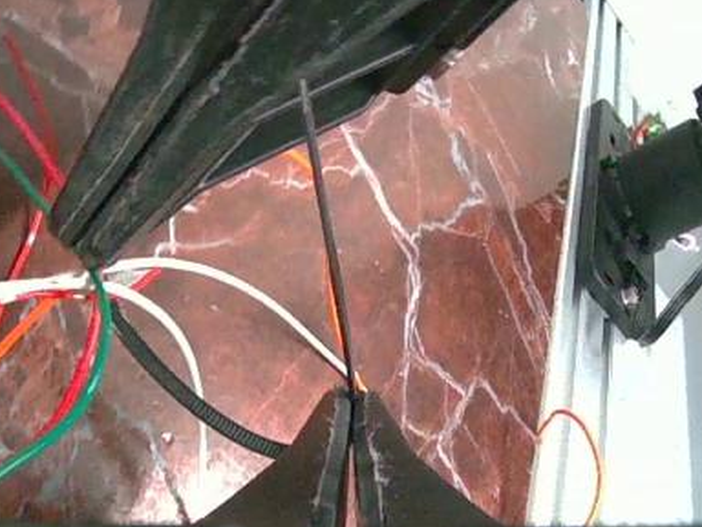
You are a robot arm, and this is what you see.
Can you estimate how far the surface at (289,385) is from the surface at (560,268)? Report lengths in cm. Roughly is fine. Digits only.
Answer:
21
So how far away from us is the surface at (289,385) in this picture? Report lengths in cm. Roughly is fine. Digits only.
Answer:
21
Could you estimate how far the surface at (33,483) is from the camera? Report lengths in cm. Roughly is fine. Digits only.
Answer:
15
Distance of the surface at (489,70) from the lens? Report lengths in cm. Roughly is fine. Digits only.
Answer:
41
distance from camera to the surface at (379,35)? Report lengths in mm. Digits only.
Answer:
148
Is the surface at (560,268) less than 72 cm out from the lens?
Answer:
yes
